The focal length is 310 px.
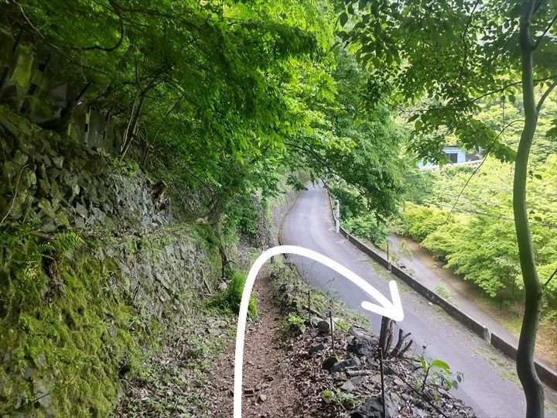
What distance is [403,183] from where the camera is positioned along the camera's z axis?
328 inches

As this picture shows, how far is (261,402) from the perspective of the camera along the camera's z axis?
4.15 m

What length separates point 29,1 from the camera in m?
2.58

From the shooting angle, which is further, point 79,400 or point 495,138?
point 79,400

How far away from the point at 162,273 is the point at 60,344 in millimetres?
2494

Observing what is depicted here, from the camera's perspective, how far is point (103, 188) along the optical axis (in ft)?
14.1

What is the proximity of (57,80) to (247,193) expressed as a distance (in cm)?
650

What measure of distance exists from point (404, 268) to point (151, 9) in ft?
38.7

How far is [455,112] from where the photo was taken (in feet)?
7.62

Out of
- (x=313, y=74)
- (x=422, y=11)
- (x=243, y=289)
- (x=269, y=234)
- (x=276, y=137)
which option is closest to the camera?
(x=422, y=11)

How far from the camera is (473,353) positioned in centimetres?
619

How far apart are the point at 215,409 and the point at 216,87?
3.68 meters

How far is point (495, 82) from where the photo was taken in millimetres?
2248

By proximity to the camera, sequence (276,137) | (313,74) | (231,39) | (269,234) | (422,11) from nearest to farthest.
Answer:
(422,11) < (231,39) < (276,137) < (313,74) < (269,234)

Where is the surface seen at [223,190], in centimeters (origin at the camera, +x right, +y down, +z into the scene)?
(-155, -52, 895)

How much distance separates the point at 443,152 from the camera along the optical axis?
8.79 ft

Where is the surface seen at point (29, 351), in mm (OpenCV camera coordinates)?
(-1810, 1036, 2283)

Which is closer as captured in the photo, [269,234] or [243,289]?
[243,289]

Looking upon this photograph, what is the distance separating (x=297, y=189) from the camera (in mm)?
10516

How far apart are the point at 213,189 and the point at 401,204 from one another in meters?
5.23

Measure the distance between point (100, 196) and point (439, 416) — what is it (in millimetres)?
4851

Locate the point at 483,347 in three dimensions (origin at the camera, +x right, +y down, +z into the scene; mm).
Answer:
(3985, 2705, 6129)
